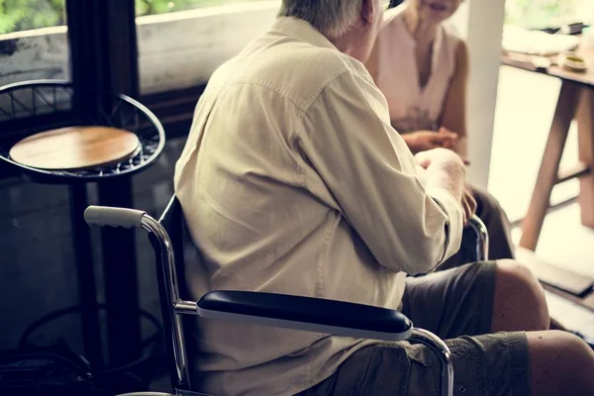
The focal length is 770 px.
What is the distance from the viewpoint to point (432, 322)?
1.62 metres

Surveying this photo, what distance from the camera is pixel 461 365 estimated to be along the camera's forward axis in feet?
4.42

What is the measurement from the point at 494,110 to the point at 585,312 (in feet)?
2.59

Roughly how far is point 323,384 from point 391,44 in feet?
4.08

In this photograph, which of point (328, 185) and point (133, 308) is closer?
point (328, 185)

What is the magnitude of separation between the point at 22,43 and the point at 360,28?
1.06m

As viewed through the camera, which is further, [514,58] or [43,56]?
[514,58]

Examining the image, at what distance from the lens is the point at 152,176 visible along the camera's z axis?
2424 mm

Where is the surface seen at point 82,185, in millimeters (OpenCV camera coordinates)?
(-555, -32, 2006)

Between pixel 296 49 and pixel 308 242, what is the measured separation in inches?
12.9

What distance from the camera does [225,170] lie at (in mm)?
1286

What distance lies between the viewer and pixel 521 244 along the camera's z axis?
3.07m

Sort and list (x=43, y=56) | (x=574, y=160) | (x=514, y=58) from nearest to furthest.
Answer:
(x=43, y=56), (x=514, y=58), (x=574, y=160)

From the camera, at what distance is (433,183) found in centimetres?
153

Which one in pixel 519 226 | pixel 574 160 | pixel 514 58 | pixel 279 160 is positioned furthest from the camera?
pixel 574 160

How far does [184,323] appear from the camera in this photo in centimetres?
132

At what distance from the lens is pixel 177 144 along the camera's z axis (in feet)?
8.01

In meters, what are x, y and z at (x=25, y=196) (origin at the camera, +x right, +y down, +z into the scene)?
(-0.76, 0.00, 2.17)

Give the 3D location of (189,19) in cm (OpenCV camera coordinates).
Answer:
(-33, -55, 237)

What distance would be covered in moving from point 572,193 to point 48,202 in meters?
2.38

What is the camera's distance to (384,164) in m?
1.25

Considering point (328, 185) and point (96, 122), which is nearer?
point (328, 185)

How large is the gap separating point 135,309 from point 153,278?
0.16m
